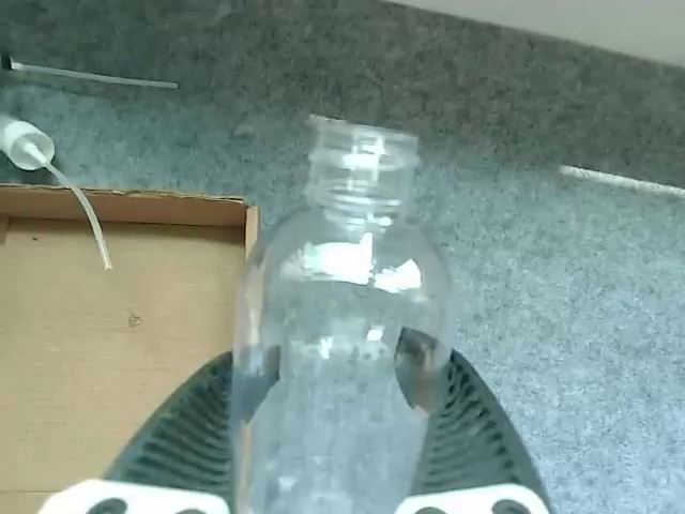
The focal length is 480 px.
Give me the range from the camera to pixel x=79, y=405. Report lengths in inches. 10.5 inches.
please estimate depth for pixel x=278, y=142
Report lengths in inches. 12.1 inches.
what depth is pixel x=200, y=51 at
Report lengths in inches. 12.4 inches.
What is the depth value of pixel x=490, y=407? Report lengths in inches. 3.9 inches.
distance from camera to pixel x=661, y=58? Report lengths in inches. 13.5 inches.
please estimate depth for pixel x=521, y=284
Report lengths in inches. 12.0 inches.
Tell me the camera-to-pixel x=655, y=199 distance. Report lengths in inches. 12.8 inches.
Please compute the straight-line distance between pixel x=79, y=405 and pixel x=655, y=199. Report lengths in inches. 14.9 inches.
